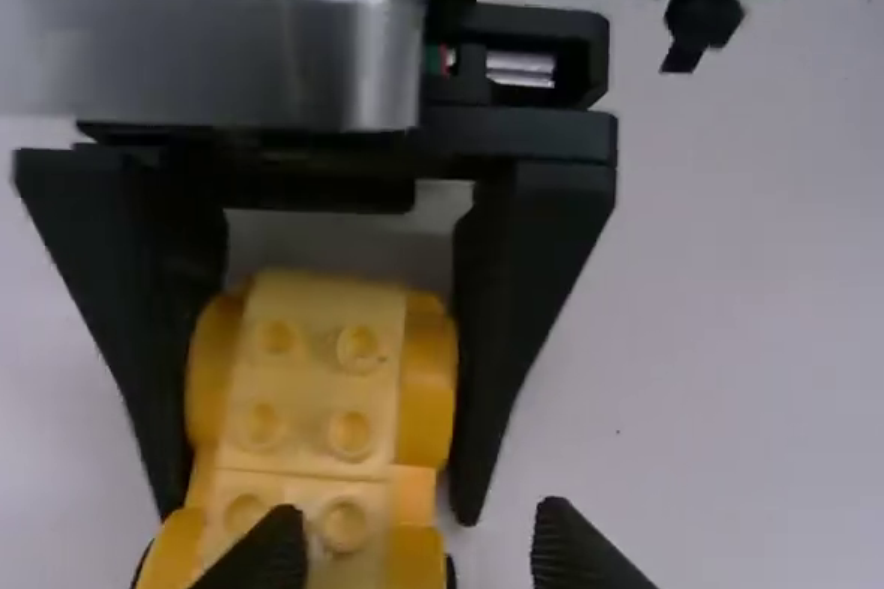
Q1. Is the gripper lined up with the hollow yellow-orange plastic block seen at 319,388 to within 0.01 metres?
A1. No.

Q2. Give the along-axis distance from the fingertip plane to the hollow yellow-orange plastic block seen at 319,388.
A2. Approximately 2.2 centimetres.

